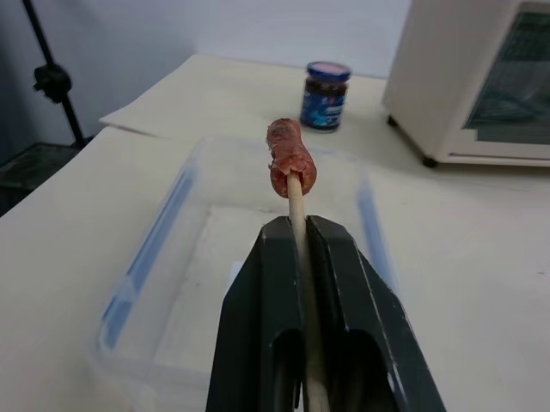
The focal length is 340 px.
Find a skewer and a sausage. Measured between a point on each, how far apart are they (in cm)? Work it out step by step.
Skewer: pixel (296, 202), depth ≈ 10.8 cm
Sausage: pixel (290, 159), depth ≈ 12.8 cm
Difference across the image ≈ 1.6 cm
Depth difference = 12.8 - 10.8 = 2.0 cm
Total distance = √(difference across the image² + depth difference²) = √(1.6² + 2.0²) = 2.6 cm
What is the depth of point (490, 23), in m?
0.304
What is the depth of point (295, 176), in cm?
12.5
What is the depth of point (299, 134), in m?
0.162
